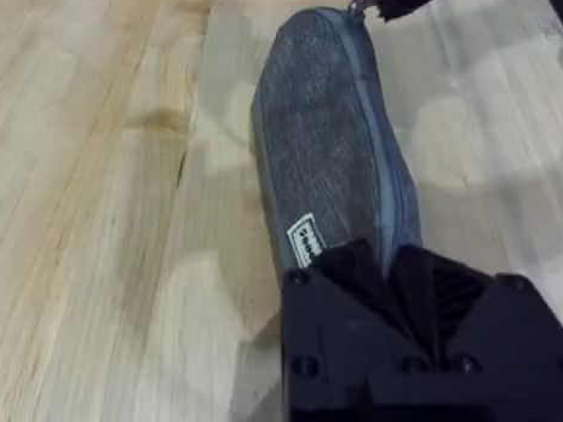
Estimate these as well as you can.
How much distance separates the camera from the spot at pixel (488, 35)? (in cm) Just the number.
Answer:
46
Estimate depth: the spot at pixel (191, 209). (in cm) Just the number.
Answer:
28
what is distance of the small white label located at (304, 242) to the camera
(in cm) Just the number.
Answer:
23
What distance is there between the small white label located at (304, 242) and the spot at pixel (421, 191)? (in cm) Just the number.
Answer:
14
